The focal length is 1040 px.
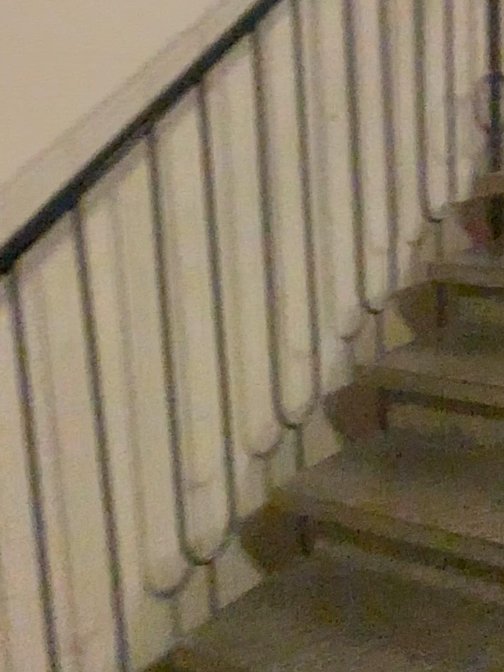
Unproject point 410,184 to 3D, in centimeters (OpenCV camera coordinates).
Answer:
(40, -38, 259)

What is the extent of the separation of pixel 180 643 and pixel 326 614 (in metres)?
0.33

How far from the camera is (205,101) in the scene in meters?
2.02

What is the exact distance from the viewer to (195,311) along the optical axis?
207 cm

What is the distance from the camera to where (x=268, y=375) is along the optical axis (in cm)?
226

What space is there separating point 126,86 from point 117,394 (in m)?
0.56

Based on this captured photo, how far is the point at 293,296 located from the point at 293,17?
601mm

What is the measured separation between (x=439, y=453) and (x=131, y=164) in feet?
2.77

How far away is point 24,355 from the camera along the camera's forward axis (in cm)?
177

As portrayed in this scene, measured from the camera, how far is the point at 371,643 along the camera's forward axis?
175 centimetres

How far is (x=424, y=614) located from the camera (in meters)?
1.81

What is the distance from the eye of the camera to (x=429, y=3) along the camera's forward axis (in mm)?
2557

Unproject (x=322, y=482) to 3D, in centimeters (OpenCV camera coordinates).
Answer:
(14, 29, 208)

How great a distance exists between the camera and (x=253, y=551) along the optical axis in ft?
7.09

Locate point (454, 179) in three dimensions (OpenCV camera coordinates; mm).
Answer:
(539, -417, 2748)

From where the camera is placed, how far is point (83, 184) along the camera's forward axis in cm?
182
